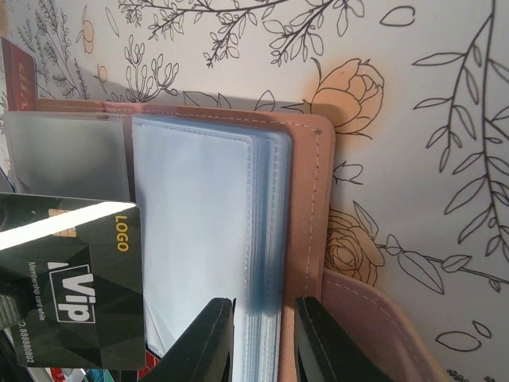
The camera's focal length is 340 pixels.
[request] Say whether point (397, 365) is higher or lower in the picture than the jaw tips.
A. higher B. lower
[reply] B
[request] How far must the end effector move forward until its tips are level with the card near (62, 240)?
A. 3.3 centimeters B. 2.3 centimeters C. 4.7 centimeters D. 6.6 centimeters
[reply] A
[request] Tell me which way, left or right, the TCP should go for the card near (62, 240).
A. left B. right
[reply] A
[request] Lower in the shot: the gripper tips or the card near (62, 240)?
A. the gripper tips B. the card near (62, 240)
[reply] A
